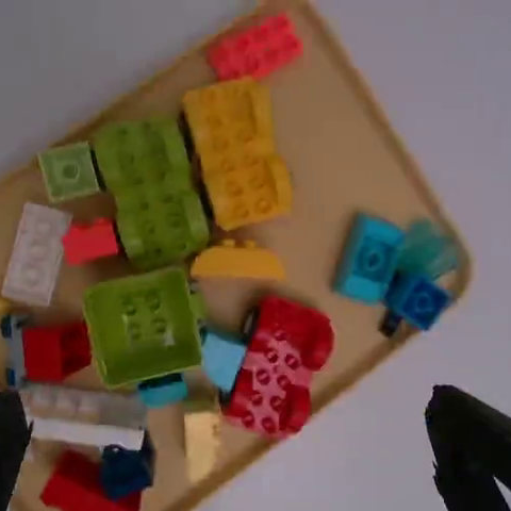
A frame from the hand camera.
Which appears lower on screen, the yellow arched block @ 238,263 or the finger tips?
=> The finger tips are lower in the 2D image.
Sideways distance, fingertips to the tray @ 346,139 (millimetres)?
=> 89 millimetres to the right.
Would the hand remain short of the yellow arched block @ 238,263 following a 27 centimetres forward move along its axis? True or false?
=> False
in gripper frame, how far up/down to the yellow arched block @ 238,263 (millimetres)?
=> It's 50 millimetres down.
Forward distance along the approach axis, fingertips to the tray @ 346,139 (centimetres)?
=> Still 25.0 centimetres.
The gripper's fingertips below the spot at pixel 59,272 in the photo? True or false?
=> True.
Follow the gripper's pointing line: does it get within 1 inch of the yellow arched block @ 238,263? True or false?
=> False
